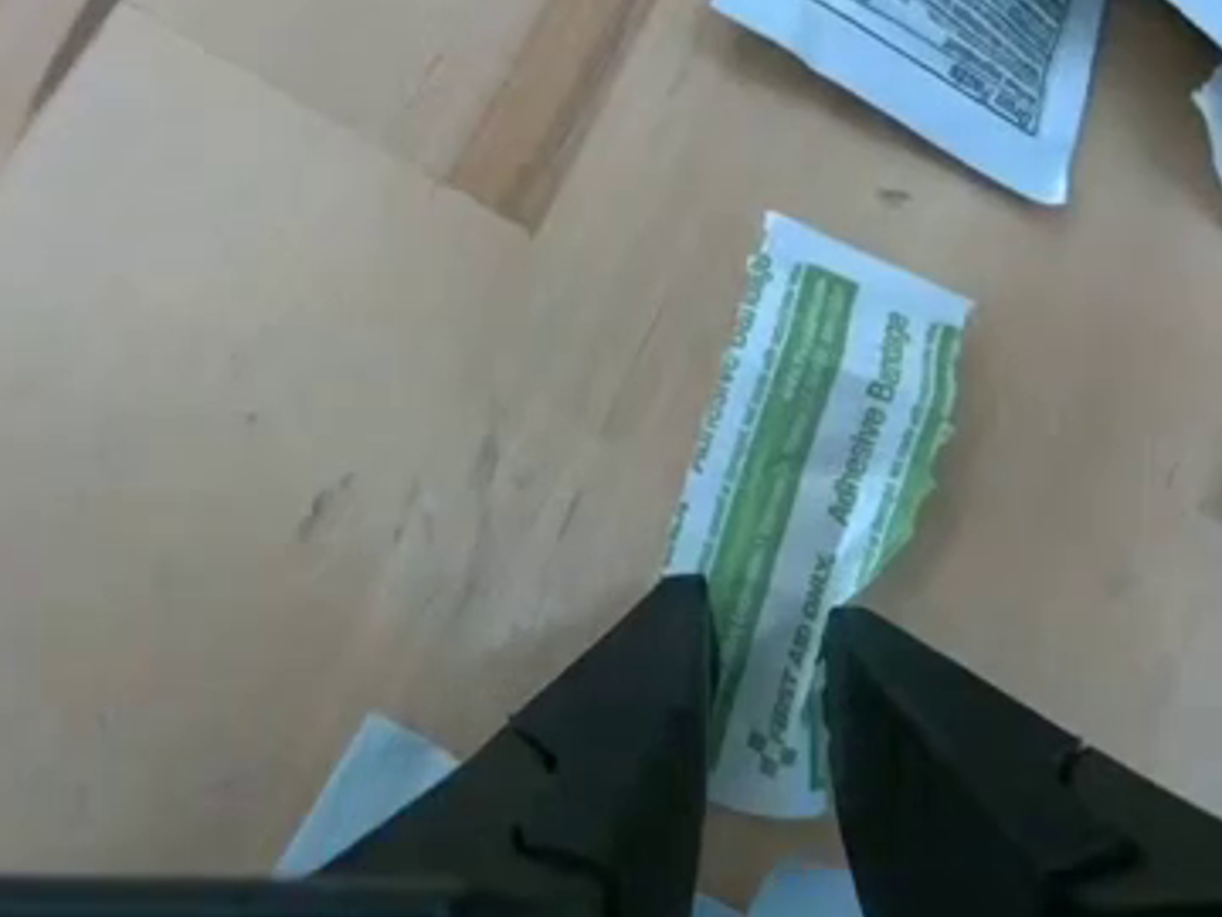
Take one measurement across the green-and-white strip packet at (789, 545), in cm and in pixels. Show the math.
True size: about 5.7 cm
Endpoints: (713, 802), (876, 259)
Apparent size = sqrt((876 - 713)^2 + (802 - 259)^2) = 567 px
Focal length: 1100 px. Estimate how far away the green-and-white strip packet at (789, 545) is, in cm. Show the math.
Depth = focal length * true size / apparent size = 1100 * 5.7 / 567 = 11.1 cm
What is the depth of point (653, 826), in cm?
8.0
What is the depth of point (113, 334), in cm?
10.1
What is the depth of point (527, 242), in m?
0.11
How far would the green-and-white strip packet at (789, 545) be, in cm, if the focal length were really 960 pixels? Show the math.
Depth = focal length * true size / apparent size = 960 * 5.7 / 567 = 9.7 cm
